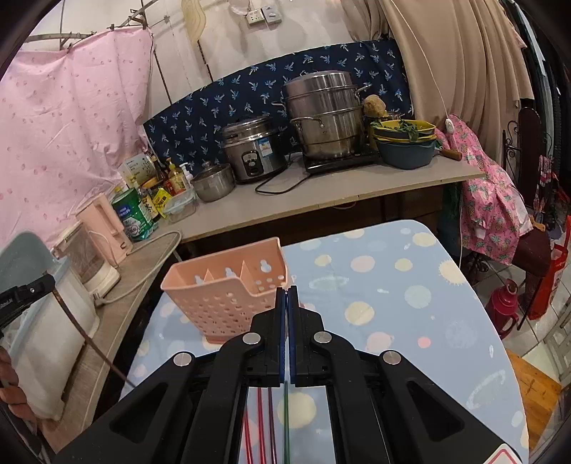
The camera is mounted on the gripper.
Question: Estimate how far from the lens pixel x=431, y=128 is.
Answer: That's 54.5 centimetres.

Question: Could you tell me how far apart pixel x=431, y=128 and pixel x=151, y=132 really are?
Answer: They're about 137.3 centimetres apart.

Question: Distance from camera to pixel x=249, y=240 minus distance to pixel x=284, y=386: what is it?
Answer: 54.2 centimetres, approximately.

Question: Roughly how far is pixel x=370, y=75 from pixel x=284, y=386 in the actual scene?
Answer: About 121.1 centimetres, straight-line.

